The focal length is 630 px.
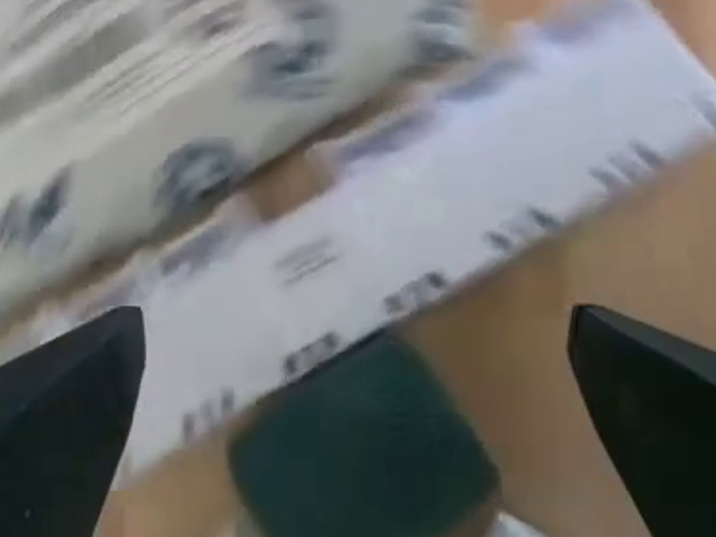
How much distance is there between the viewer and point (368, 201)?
17.1 cm

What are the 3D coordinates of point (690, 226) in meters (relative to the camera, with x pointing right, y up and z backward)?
(0.096, 0.013, -0.187)

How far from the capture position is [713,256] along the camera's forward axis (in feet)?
0.611

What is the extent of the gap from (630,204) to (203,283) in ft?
0.416

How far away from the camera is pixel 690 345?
0.092 m

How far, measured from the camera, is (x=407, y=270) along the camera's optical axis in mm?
167

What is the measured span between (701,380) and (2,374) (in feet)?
0.283

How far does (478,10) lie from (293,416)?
13.7cm

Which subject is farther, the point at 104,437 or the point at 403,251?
the point at 403,251

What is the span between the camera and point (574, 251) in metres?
0.188

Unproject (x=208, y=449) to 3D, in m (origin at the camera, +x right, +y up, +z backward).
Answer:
(-0.045, -0.054, -0.188)

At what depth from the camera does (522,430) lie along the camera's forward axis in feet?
0.609

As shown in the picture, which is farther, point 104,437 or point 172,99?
point 172,99

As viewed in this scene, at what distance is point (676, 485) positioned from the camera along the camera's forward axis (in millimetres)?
86

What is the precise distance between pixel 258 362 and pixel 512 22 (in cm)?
13.0

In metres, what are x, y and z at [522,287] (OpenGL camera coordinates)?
(0.048, -0.005, -0.187)

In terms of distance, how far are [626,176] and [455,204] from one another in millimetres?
44

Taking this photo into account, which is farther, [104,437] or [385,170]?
[385,170]

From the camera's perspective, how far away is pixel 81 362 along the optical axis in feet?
0.261

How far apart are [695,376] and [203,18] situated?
0.161 meters

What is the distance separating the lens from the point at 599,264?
0.616 ft
